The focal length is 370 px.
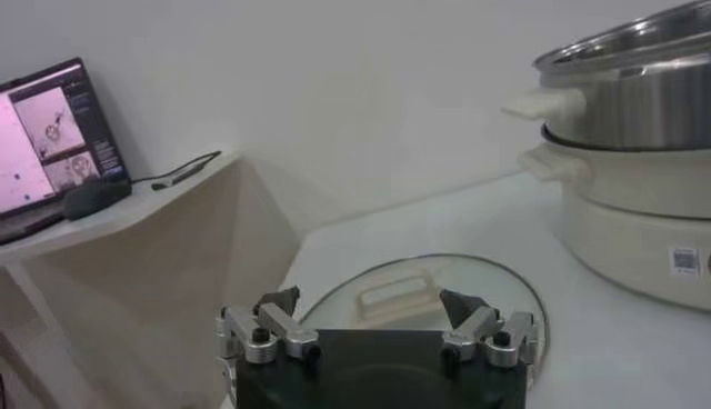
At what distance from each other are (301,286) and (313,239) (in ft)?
0.539

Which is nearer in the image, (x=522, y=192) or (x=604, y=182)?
(x=604, y=182)

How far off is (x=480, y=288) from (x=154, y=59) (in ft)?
2.326

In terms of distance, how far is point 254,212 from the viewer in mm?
785

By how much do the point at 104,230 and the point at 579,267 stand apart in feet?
1.808

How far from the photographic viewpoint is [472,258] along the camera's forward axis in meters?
0.481

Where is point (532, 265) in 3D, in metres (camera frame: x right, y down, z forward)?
(0.208, 0.070, 0.431)

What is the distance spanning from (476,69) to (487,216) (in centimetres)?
26.8

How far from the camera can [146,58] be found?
0.700m

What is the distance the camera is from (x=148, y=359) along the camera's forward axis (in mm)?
970

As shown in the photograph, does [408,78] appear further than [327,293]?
Yes

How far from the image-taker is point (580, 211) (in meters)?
0.367

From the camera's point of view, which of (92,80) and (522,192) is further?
(92,80)

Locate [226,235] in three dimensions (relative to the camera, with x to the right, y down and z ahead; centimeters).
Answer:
(-29.2, 6.4, 81.2)

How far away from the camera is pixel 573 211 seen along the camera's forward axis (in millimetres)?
381

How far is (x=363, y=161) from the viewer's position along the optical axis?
720 millimetres

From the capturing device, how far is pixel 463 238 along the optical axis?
1.762ft

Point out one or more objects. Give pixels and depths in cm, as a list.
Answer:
- steamer (633, 105): 26.6 cm
- cover (422, 295): 38.6 cm
